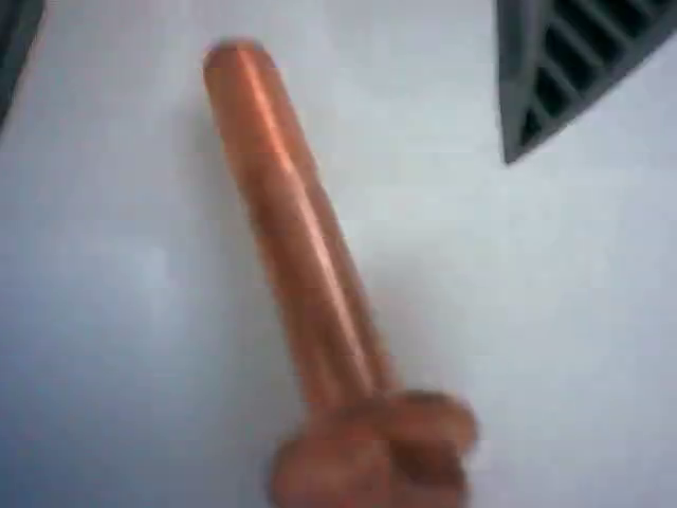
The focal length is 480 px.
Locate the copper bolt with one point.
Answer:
[297, 275]

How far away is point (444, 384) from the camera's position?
177mm

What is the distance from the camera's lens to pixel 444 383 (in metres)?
0.177
